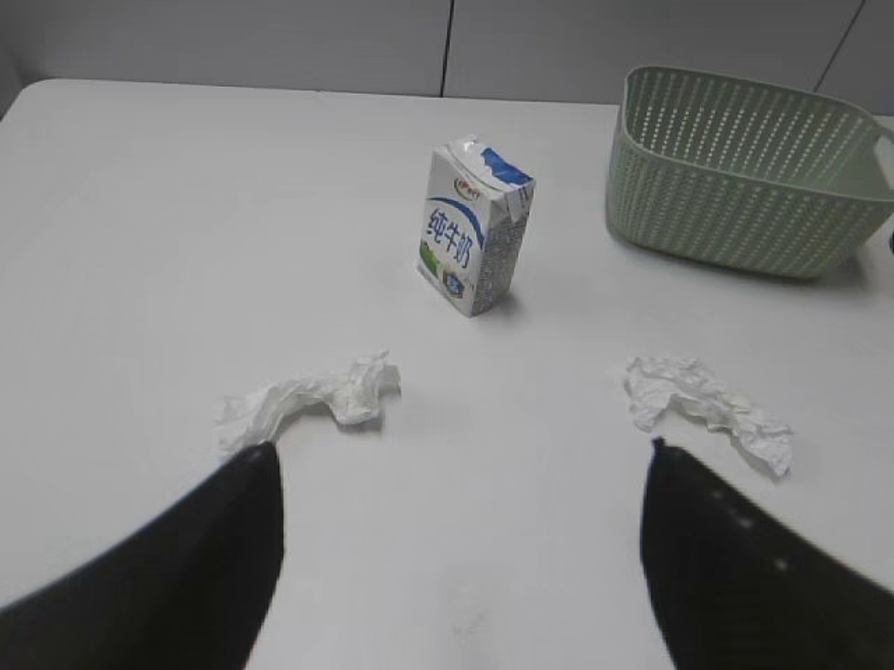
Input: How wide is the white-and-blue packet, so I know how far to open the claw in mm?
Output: about 69 millimeters
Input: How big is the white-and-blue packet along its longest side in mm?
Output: about 114 millimeters
